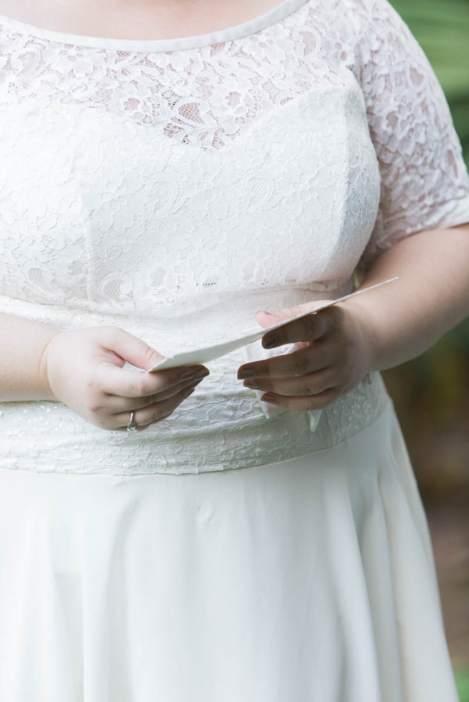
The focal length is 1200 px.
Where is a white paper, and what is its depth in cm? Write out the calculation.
Pixel: (245, 337)
Opposite edges: (148, 371), (397, 278)
Apparent span = sqrt((397 - 148)**2 + (371 - 278)**2) = 266 px
True span ~ 18.5 cm
Distance = focal length * true span / apparent span = 1200 * 18.5 / 266 = 83.5 cm
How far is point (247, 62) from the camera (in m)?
1.029
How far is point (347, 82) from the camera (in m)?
1.055
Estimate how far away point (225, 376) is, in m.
1.020
